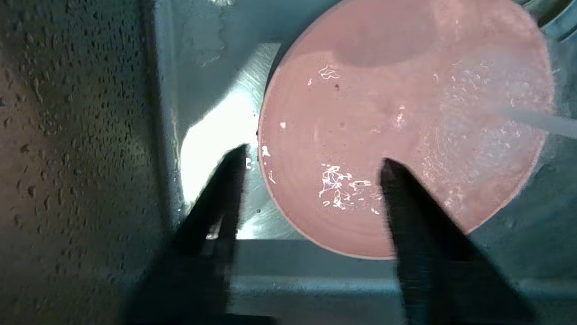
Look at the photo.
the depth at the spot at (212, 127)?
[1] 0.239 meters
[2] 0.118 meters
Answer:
[1] 0.239 meters
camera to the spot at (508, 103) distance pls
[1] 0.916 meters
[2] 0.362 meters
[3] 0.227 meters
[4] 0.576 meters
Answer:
[3] 0.227 meters
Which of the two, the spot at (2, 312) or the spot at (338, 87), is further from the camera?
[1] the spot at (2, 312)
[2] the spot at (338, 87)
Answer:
[2] the spot at (338, 87)
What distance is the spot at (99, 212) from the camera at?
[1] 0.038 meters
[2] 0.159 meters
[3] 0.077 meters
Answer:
[2] 0.159 meters
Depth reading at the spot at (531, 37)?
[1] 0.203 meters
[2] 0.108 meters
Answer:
[1] 0.203 meters
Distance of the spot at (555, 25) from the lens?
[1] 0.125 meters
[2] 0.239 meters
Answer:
[2] 0.239 meters
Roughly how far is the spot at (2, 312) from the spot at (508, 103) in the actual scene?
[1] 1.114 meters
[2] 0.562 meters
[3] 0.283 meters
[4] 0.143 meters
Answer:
[3] 0.283 meters
